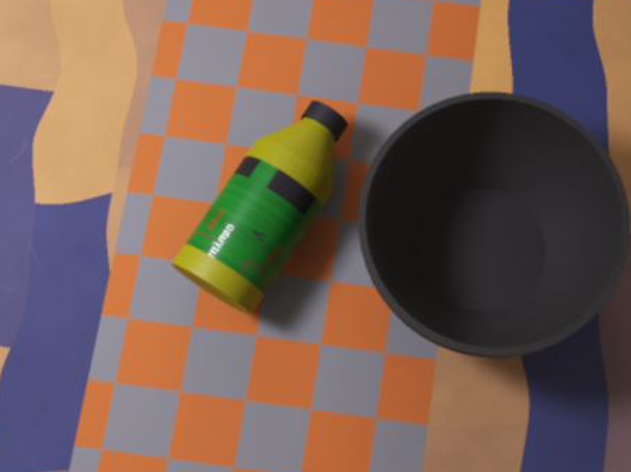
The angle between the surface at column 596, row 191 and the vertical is 16 deg.
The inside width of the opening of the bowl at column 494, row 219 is 16.1 cm.
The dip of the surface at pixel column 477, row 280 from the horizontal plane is 0 deg.
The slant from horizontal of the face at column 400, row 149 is 81 deg.
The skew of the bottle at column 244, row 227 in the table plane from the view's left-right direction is 57 deg.
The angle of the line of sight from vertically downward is 14 deg.
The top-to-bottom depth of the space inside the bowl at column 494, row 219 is 7.9 cm.
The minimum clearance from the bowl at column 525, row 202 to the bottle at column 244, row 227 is 3.1 cm.
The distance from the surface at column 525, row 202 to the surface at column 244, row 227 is 19.9 cm.
